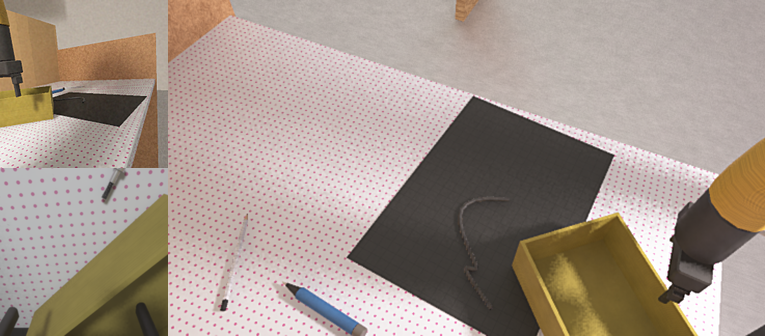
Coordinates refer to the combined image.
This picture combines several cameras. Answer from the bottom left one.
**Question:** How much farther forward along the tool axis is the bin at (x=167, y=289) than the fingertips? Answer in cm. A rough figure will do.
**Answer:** approximately 8 centimeters

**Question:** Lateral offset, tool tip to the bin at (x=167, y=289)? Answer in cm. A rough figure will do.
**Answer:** right 11 centimeters

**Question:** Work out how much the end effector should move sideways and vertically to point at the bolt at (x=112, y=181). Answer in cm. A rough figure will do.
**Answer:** right 3 centimeters and up 8 centimeters

